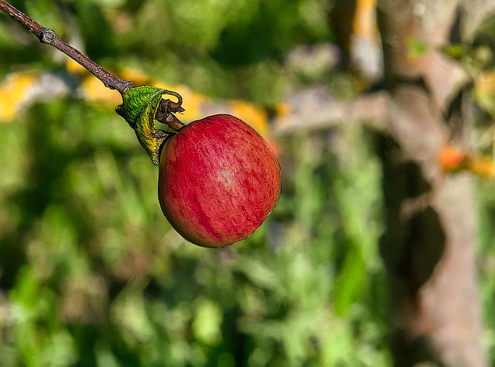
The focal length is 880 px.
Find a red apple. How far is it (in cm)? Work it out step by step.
Location: (217, 181)
Edge pixels: (209, 246), (225, 114)
Size in pixels = sqrt((225 - 209)^2 + (246 - 114)^2) = 133 px
Actual size ≈ 6.3 cm
Depth = focal length * actual size / size in pixels = 880 * 6.3 / 133 = 41.7 cm
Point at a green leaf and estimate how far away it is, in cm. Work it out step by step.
Location: (143, 117)
Edge pixels: (135, 86), (155, 164)
Size in pixels = sqrt((155 - 135)^2 + (164 - 86)^2) = 81 px
Actual size ≈ 3.5 cm
Depth = focal length * actual size / size in pixels = 880 * 3.5 / 81 = 38.0 cm
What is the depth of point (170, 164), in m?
0.419
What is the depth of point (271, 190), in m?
0.426
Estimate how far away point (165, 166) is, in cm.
42.1
